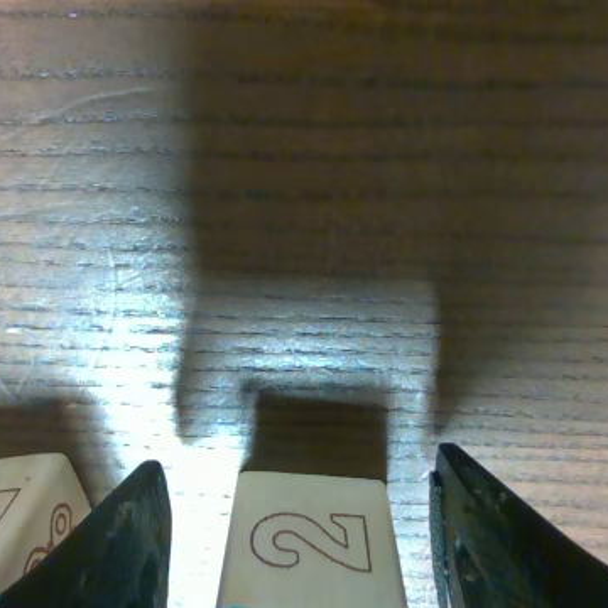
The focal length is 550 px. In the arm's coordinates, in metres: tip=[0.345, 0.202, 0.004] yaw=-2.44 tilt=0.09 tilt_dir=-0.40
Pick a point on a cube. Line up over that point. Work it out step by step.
Cube: at (313, 546)
Spot straight below the gripper: (285, 502)
Offset right in the image: about 0.005 m
Offset up in the image: about -0.003 m
Image right, in the arm's axes = (cos(yaw), sin(yaw)) = (cos(-2.44), sin(-2.44)) = (-0.764, -0.645)
Image up, in the arm's axes = (-sin(yaw), cos(yaw)) = (0.645, -0.764)
Move = offset right * image right + offset up * image up = 0.005 * (-0.764, -0.645) + (-0.003) * (0.645, -0.764) = (-0.006, -0.001) m
Target = tip + move = (0.345, 0.202) + (-0.006, -0.001) = (0.339, 0.201) m
Length of the move = sqrt((-0.006)^2 + (-0.001)^2) = 0.006 m
Lined up before moving (within 0.02 m)? 0.006 < 0.02, so yes
